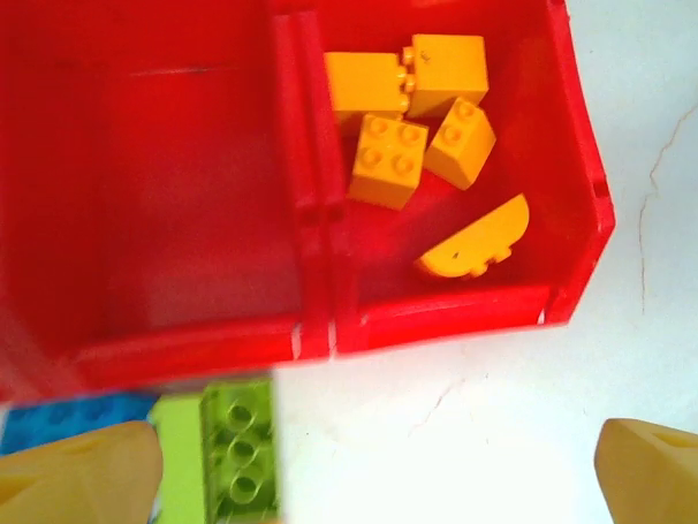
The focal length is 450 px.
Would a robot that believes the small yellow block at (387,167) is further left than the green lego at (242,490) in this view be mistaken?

Yes

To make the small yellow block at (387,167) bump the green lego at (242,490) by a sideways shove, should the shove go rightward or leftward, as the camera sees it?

Leftward

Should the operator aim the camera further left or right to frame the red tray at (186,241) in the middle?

Left

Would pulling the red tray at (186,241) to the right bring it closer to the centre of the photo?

Yes

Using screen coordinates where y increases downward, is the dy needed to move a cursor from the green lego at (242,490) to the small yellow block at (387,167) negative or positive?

Negative

